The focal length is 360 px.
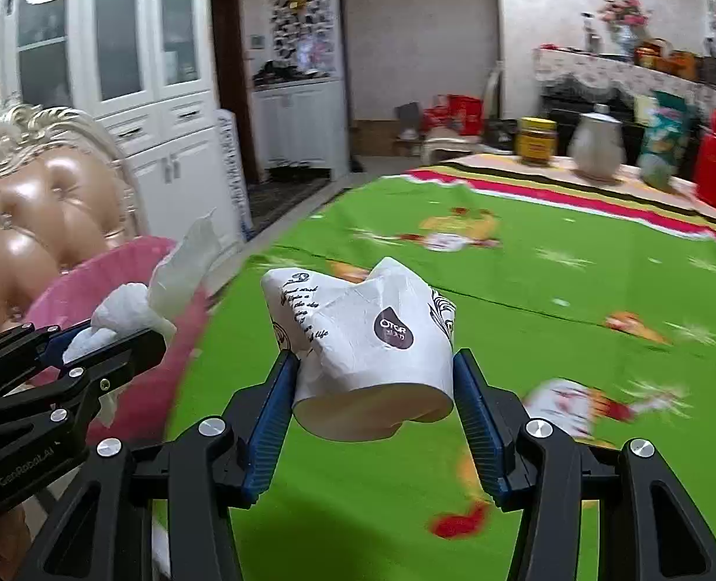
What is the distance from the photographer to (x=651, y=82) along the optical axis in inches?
58.21

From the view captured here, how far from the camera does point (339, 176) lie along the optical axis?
334.0 centimetres

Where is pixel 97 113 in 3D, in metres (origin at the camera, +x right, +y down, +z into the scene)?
(-1.095, -0.710, 1.070)

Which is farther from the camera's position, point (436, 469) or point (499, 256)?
point (499, 256)

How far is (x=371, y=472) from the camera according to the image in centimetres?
19.5

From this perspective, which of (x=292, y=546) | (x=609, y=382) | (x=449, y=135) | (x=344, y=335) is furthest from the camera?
(x=449, y=135)

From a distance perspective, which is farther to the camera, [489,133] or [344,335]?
[489,133]

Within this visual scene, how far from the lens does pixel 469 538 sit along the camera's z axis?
15.1 centimetres

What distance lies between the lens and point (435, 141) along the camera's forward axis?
265.5 cm

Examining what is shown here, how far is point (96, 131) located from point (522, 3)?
9.145ft

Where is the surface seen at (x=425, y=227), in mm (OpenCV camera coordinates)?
(90, -84, 470)

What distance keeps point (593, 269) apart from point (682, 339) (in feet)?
0.462

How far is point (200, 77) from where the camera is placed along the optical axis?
1.552 meters

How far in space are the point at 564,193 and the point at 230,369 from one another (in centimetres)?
60.8

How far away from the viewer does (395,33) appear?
326.8cm

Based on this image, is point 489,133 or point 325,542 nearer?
point 325,542

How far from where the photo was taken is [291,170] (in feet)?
11.067

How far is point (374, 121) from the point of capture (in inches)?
154.38

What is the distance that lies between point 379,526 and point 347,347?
13.0cm

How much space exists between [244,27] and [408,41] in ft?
5.883

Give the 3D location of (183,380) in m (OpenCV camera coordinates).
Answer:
(-0.144, 0.076, 0.267)

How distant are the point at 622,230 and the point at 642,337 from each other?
0.876ft

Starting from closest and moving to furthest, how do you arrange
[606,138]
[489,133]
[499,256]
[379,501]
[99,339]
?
[99,339] < [379,501] < [499,256] < [606,138] < [489,133]
